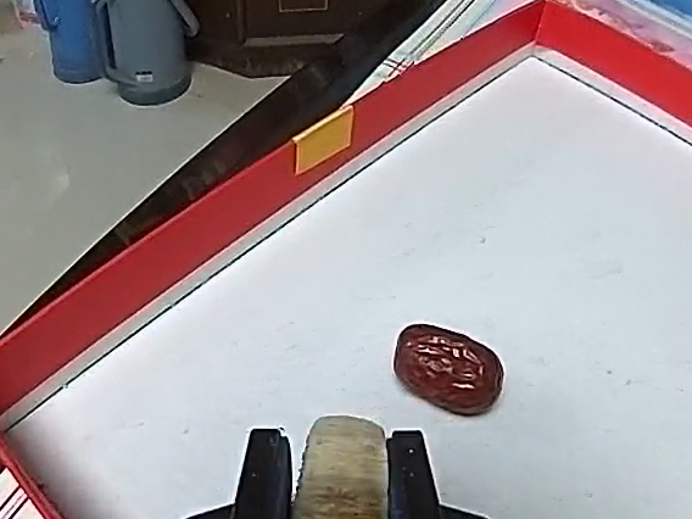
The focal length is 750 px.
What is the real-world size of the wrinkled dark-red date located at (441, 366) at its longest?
2.7 cm
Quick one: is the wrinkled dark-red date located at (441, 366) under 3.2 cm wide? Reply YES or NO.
YES
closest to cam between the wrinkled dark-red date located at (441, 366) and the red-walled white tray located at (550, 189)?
the wrinkled dark-red date
